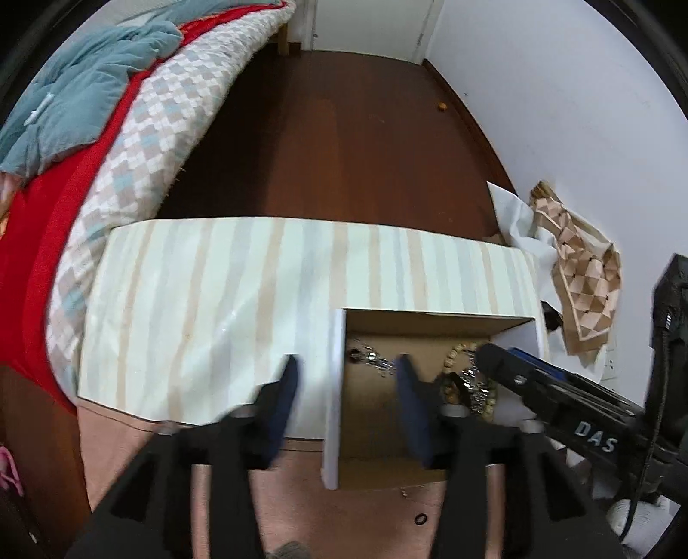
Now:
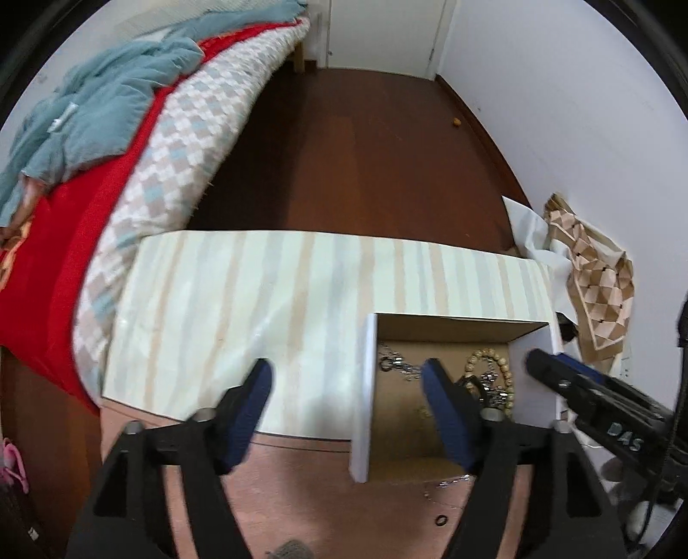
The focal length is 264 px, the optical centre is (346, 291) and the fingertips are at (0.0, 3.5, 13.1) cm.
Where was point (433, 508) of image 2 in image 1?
[412, 507]
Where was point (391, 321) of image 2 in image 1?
[361, 316]
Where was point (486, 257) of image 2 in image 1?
[469, 244]
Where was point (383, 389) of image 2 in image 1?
[356, 385]
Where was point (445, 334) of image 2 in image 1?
[422, 328]
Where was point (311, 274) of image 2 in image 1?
[279, 263]
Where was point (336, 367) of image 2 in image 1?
[307, 361]
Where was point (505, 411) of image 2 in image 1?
[485, 408]
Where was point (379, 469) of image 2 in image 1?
[351, 470]
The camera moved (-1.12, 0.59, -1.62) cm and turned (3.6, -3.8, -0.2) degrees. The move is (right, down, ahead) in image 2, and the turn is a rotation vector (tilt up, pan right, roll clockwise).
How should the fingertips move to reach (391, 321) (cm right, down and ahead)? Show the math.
Match in image 1: (361, 316)
Lens distortion: too large to triangulate
Depth ≈ 19.6 cm
Right of the camera = (x − centre x) × depth ÷ focal length = (391 − 346) × 19.6 ÷ 264 = 3.3 cm
Down from the camera = (y − centre y) × depth ÷ focal length = (321 − 291) × 19.6 ÷ 264 = 2.2 cm
Offset = (right, down, depth) − fingertips = (3.3, 2.2, 19.6) − (0.0, 3.5, 13.1) = (3.3, -1.3, 6.5) cm
Would closing now pinch that exact spot? no
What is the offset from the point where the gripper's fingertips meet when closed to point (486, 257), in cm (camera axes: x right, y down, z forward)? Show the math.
Match in image 1: (469, 244)
Lens distortion: too large to triangulate
Depth ≈ 30.0 cm
Right of the camera ≈ 17.8 cm
Down from the camera ≈ -4.4 cm
Offset = (right, down, depth) − fingertips = (17.8, -4.4, 30.0) − (0.0, 3.5, 13.1) = (17.8, -7.9, 16.9) cm
Would closing now pinch that exact spot? no
